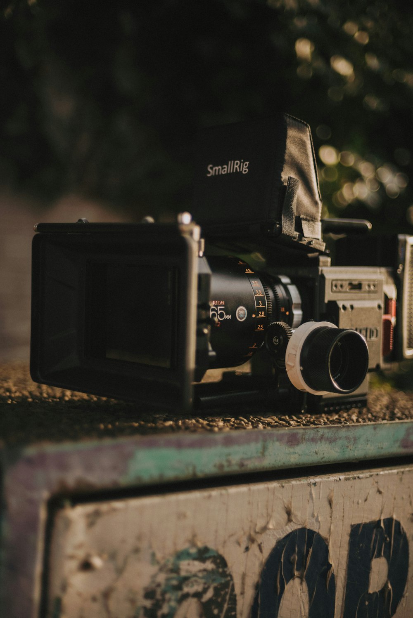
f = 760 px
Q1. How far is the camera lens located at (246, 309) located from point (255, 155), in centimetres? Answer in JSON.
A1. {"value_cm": 17.0}

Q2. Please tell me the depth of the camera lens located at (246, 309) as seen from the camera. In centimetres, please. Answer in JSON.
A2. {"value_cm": 74.7}

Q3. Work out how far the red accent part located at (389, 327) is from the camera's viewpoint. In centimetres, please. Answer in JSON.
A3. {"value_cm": 88.1}

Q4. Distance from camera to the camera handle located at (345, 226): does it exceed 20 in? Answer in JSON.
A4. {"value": true}

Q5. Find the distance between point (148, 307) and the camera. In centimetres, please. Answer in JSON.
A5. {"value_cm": 71.4}

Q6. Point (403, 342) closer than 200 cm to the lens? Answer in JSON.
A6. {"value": true}

